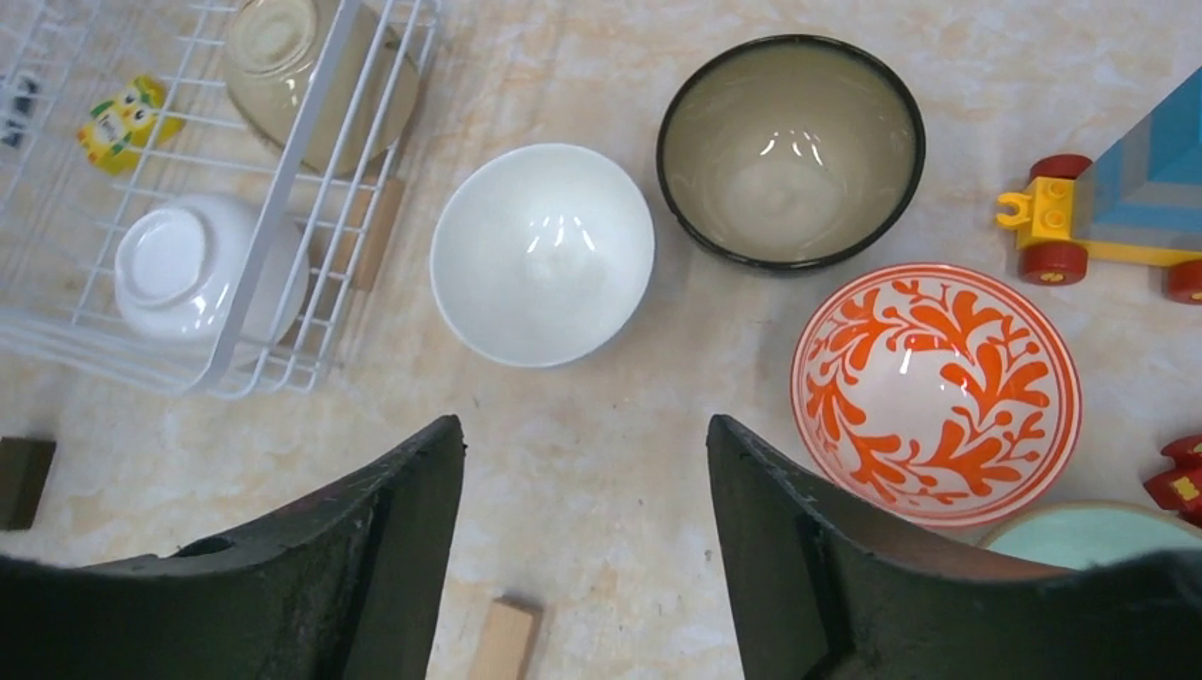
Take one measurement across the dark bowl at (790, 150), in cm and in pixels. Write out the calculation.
True size: about 12.3 cm
Edge pixels: (656, 153), (924, 153)
Size in pixels = 924 - 656 = 268 px
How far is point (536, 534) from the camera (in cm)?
33.9
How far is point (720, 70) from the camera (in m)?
0.31
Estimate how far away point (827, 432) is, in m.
0.29
